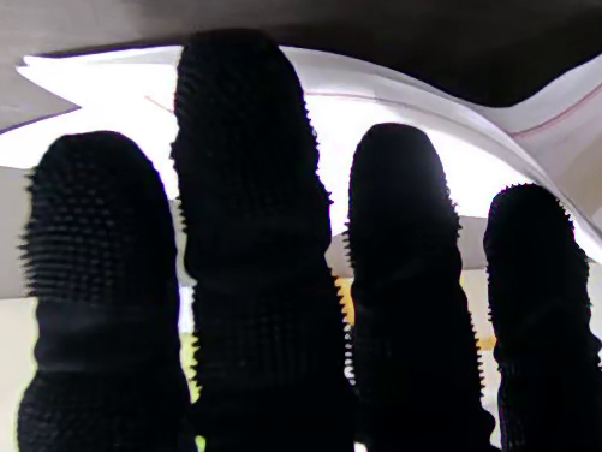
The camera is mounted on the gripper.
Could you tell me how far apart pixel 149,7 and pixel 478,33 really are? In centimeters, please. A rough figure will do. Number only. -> 6
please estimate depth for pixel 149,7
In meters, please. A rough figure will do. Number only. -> 0.10
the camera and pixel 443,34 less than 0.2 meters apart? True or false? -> True
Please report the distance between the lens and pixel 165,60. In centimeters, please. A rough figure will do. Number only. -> 12
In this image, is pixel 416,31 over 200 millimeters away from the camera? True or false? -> False
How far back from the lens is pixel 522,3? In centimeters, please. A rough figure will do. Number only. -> 11
